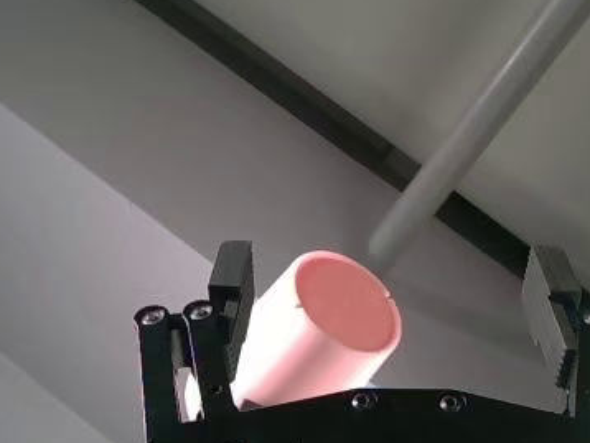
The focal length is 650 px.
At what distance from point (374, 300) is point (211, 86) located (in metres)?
0.842

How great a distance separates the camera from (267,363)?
0.257 m

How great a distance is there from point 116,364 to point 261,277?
0.358m

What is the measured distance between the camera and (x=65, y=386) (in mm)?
1175

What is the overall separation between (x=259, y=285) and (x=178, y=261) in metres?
0.108

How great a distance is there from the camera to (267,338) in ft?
0.840

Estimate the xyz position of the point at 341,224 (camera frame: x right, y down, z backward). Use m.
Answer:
(0.070, 0.004, -0.959)

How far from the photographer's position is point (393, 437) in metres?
0.111

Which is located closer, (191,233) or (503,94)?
(503,94)

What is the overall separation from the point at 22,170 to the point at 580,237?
0.807 metres

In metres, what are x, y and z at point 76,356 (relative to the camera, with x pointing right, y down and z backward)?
(-0.352, 0.218, -1.097)

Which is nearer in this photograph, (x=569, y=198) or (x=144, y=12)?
(x=569, y=198)

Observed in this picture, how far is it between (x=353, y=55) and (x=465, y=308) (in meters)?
0.416

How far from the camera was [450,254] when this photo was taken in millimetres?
1026

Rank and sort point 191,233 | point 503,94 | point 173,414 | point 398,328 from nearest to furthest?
point 173,414 < point 398,328 < point 503,94 < point 191,233

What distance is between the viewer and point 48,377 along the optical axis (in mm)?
1192

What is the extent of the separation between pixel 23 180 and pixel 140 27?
1.103ft

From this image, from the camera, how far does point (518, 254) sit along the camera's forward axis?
3.489ft

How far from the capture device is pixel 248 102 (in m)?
1.068

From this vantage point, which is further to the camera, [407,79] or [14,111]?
[407,79]

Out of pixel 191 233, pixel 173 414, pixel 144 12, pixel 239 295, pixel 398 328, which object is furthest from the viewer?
pixel 144 12

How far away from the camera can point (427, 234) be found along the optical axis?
1036mm

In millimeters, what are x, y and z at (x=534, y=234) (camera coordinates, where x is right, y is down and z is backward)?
(378, 21, -1001)
